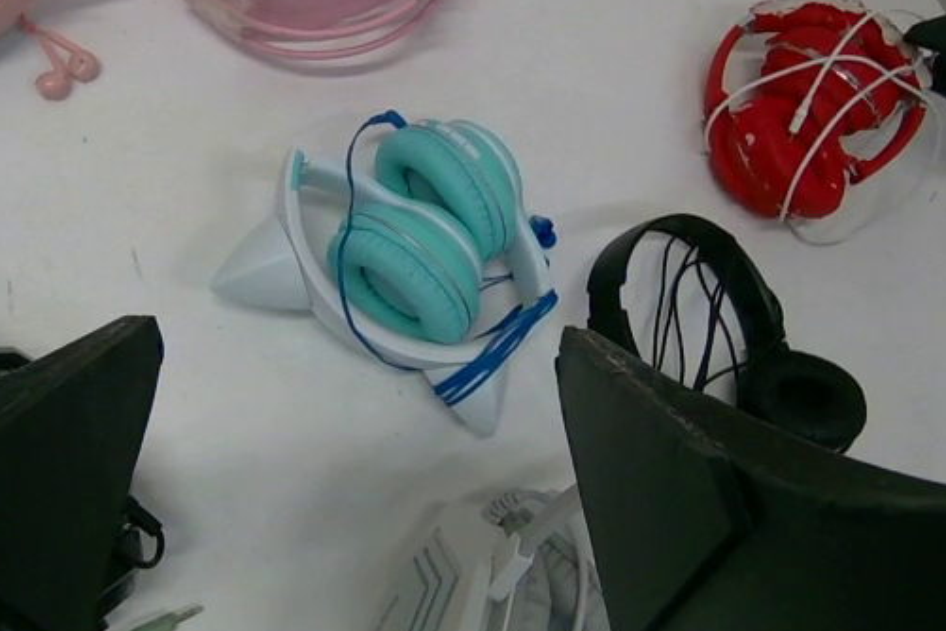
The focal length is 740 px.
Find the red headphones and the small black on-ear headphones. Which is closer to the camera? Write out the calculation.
Red headphones: pixel (839, 70), depth ≈ 49.4 cm
Small black on-ear headphones: pixel (795, 392), depth ≈ 43.9 cm
Compare the depths: 43.9 < 49.4
Closer to the camera: small black on-ear headphones
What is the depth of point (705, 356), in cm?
47.8
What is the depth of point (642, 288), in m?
0.482
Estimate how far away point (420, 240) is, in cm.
36.3
